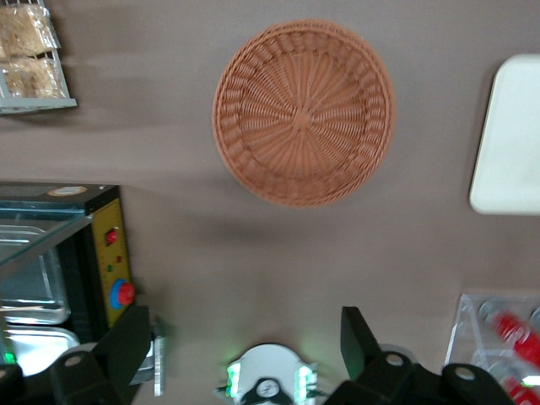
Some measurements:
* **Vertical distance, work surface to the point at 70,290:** 5.1 in.
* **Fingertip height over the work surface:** 18.3 in.
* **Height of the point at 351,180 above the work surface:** 1.8 in.
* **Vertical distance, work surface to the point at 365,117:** 0.8 in.
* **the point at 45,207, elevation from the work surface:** 4.8 in.
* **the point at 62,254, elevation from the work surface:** 5.2 in.
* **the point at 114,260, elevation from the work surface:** 2.4 in.
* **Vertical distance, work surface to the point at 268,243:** 0.0 in.
